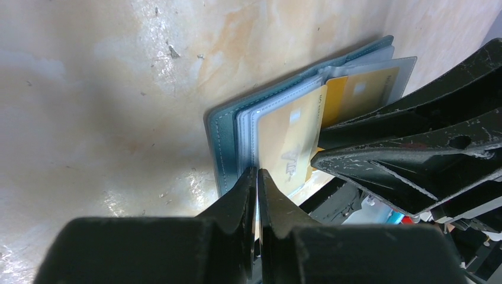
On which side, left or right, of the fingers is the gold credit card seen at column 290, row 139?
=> right
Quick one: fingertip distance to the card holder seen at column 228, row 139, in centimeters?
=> 3.2
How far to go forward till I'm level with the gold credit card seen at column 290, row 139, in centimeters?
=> 1.9
